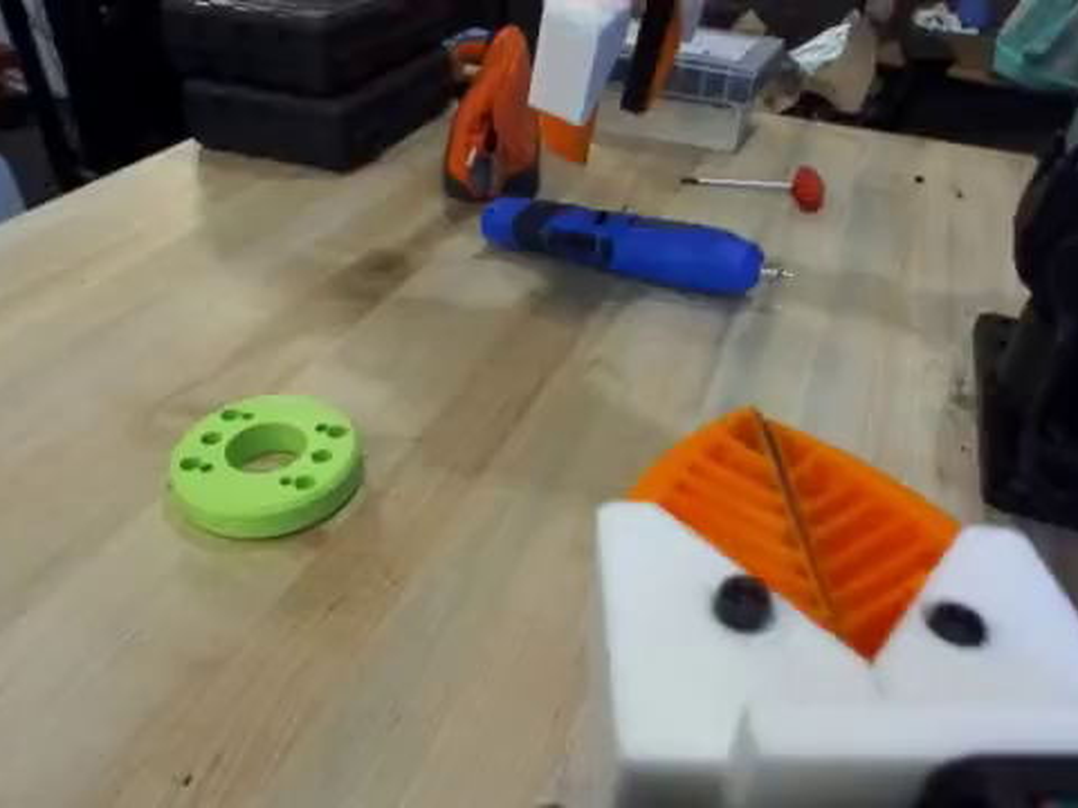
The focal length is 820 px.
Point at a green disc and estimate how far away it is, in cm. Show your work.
Location: (263, 474)
Edges: (173, 498), (356, 437)
Span in pixels = sqrt((356 - 173)^2 + (498 - 437)^2) = 193 px
True span ≈ 8.7 cm
Distance from the camera = focal length * true span / span in pixels = 820 * 8.7 / 193 = 37.0 cm
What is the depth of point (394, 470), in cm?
42.2
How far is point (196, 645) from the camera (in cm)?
33.2
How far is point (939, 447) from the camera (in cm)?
46.1
